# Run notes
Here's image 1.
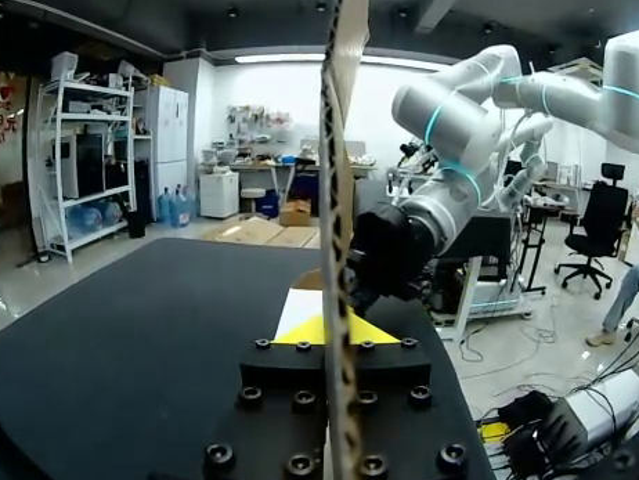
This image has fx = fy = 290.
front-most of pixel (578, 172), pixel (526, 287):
pixel (526, 287)
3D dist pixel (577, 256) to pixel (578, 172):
3.09 metres
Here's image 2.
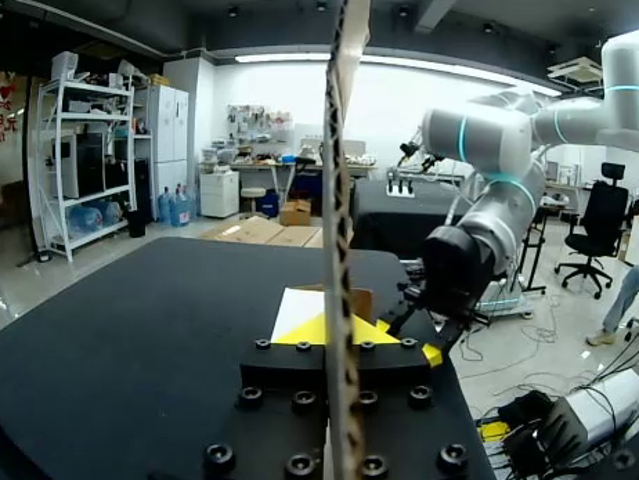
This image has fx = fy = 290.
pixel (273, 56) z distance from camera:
4.24 metres
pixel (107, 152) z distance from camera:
2.82 metres
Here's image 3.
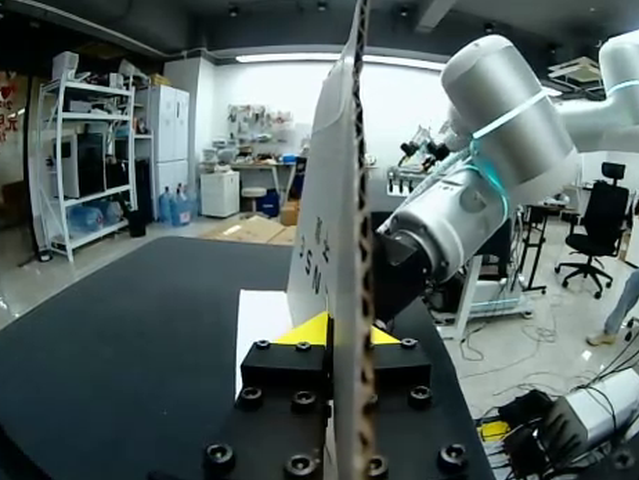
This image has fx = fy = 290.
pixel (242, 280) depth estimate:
0.56 metres
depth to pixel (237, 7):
3.51 metres
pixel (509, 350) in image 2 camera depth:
1.33 metres
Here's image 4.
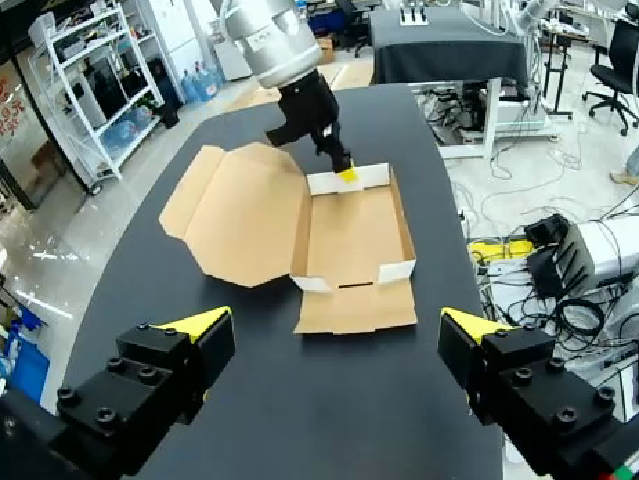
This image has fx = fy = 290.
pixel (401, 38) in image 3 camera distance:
3.68 metres
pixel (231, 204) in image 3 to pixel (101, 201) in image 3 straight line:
1.83 metres
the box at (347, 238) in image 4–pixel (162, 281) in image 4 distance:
0.33 metres
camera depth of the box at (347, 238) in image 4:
0.42 metres
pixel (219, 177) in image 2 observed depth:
3.65 metres
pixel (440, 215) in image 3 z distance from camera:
0.28 metres
